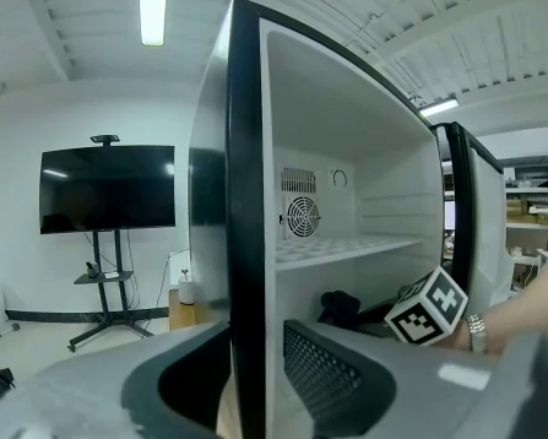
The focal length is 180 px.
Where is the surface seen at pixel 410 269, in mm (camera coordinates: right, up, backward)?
(286, -100, -339)

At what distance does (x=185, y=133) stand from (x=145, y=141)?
0.453 m

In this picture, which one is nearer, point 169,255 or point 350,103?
point 350,103

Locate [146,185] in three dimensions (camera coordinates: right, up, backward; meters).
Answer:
(-1.037, 0.291, -1.308)

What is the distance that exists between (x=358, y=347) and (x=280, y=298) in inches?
12.50

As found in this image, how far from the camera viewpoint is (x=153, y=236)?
1628 millimetres

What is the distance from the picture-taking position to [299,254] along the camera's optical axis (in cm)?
18.5

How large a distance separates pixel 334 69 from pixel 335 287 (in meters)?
0.431

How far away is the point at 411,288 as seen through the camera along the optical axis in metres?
0.231

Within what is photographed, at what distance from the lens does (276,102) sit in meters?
0.213

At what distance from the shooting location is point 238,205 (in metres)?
0.098

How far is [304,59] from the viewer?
0.146 metres

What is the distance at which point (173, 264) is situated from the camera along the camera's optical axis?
1418 millimetres

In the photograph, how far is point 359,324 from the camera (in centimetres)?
31.5

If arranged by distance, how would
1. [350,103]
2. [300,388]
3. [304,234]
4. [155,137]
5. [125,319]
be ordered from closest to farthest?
[300,388] < [350,103] < [304,234] < [125,319] < [155,137]

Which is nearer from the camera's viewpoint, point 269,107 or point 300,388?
point 300,388

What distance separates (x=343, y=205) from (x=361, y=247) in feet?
0.805

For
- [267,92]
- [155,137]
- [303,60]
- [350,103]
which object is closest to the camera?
[267,92]

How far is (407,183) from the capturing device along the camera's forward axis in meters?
0.345

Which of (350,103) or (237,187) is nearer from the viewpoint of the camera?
(237,187)

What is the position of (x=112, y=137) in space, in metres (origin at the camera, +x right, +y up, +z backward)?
(-1.411, 0.754, -1.228)

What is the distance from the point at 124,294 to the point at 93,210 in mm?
895

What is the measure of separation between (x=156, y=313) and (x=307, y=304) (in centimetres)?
193.3
